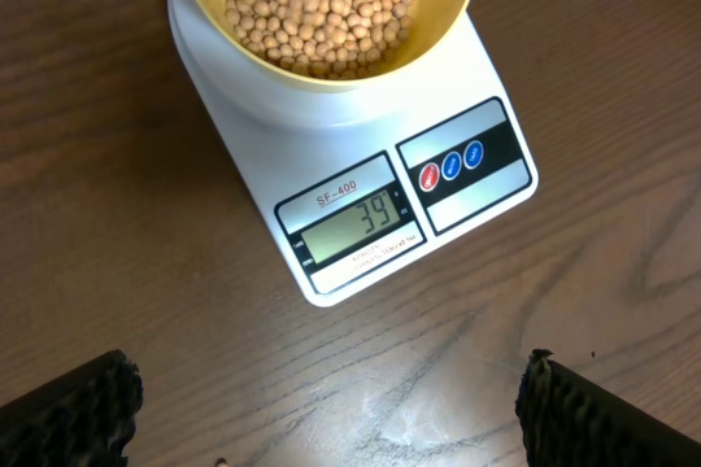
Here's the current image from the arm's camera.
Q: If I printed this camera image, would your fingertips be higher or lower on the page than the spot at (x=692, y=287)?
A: lower
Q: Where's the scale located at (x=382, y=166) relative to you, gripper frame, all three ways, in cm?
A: right by 2.5 cm, then up by 0.5 cm, then forward by 14.8 cm
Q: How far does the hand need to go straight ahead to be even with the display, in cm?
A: 13.6 cm
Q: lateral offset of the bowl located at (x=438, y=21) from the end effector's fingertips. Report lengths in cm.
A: right by 4.4 cm
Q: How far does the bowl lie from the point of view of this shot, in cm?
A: 17.9 cm
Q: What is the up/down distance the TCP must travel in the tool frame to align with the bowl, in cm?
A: up by 7.5 cm
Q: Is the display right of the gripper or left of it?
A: right
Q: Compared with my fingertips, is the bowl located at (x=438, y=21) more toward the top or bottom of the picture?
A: top
